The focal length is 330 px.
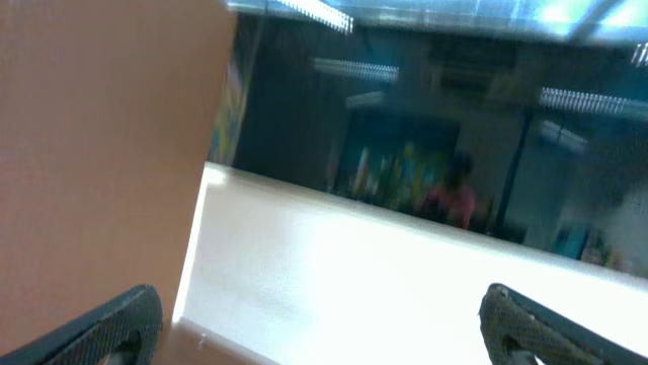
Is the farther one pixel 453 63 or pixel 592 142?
pixel 453 63

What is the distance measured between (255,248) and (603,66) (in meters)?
1.163

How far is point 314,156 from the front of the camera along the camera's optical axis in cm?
130.7

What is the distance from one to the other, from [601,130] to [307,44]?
1.062 metres

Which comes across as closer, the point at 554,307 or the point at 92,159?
the point at 92,159

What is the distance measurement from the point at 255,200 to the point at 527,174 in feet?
2.832

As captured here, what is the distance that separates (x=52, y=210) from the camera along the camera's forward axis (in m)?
0.494

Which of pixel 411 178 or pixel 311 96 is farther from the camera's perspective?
pixel 311 96

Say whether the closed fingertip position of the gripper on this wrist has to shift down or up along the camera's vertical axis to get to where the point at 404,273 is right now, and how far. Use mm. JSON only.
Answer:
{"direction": "down", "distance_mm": 144}

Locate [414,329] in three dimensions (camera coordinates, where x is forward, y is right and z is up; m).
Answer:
(0.642, 0.175, -0.286)

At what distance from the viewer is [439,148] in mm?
1146

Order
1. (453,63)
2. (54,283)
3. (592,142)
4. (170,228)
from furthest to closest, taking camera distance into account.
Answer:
(453,63) → (592,142) → (170,228) → (54,283)

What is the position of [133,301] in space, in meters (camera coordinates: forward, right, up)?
(0.082, -0.048, -0.030)

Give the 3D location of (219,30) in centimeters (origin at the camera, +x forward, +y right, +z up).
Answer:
(72.4, -23.5, 33.7)

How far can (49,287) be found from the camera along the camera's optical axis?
517 mm

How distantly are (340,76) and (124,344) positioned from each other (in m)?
1.291

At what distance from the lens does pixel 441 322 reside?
62.7 centimetres

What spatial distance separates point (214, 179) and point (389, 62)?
0.796 m

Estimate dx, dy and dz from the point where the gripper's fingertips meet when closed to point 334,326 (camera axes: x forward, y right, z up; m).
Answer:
(0.599, 0.020, -0.270)

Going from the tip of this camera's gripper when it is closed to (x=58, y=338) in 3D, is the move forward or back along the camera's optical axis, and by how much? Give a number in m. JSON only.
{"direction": "back", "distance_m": 0.032}

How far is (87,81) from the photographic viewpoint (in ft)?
1.614

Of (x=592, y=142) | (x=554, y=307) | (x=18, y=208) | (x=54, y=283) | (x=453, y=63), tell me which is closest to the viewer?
(x=18, y=208)

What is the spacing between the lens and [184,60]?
65.3 cm

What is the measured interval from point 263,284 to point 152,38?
0.543m

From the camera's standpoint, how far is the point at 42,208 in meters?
0.480

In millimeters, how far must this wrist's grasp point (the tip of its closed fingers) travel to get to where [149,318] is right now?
48

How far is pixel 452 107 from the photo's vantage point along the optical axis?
3.732 feet
